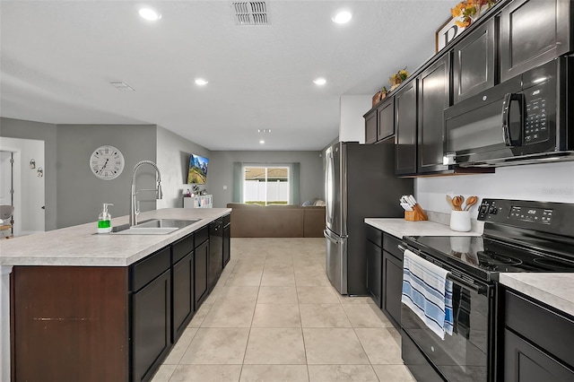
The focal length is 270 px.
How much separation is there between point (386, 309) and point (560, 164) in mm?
1658

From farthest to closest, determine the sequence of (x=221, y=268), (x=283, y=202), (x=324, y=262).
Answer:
1. (x=283, y=202)
2. (x=324, y=262)
3. (x=221, y=268)

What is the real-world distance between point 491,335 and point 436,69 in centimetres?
185

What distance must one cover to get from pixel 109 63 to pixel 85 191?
4014 millimetres

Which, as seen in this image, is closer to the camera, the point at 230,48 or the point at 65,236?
the point at 65,236

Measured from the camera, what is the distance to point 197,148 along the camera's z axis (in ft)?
27.6

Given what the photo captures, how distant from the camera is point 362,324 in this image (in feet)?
8.11

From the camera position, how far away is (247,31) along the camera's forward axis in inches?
89.4

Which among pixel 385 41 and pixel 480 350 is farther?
pixel 385 41

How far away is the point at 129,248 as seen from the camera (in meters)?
1.55

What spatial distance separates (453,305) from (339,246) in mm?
1794

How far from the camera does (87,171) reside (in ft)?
18.9

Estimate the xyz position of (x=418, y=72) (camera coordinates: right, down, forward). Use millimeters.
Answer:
(1149, -1039, 2381)

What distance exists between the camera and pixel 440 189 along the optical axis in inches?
104

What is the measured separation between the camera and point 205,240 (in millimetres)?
2877

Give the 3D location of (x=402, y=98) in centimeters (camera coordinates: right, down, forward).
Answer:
(114, -92, 270)

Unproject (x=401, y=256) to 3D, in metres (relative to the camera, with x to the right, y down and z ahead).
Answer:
(0.89, 0.52, 2.13)

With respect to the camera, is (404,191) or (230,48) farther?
(404,191)

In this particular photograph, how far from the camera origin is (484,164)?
176 centimetres

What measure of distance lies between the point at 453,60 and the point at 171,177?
6.07m

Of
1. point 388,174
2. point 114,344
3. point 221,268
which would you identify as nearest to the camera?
point 114,344

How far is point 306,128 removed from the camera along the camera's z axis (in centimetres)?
610

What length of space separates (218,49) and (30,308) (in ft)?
7.76
